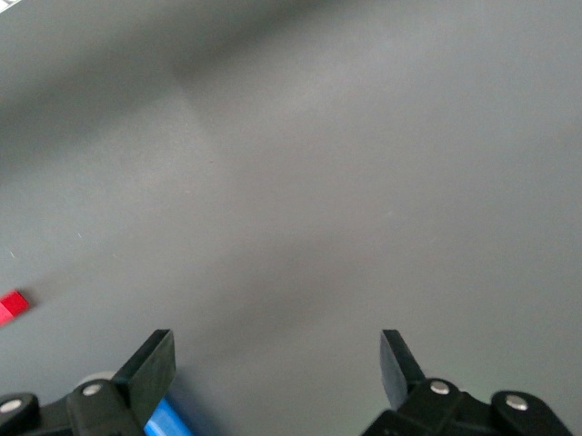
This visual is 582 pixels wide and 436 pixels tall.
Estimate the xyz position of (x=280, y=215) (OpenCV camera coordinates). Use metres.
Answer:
(-0.021, -0.006, 0.561)

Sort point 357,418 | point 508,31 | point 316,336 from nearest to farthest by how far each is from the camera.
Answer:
point 508,31, point 316,336, point 357,418

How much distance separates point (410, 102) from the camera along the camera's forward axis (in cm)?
51.7

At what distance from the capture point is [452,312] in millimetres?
597

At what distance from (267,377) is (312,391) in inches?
3.37

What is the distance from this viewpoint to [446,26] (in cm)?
49.1

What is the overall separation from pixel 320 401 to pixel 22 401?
630 millimetres

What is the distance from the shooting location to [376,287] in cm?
58.8

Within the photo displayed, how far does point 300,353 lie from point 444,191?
14.44 inches

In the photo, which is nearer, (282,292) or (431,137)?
(431,137)

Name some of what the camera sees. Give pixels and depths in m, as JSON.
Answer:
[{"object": "red cube", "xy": [10, 305], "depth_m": 0.601}]

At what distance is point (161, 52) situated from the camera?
1.657 feet

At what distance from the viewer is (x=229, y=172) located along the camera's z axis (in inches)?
21.47

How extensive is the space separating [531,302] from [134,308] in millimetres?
678

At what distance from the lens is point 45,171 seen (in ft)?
1.802

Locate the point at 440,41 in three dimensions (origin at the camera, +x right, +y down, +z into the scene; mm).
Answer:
(209, -254, 496)

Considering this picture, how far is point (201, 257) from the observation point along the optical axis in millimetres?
580

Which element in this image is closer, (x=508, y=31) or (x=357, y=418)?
(x=508, y=31)
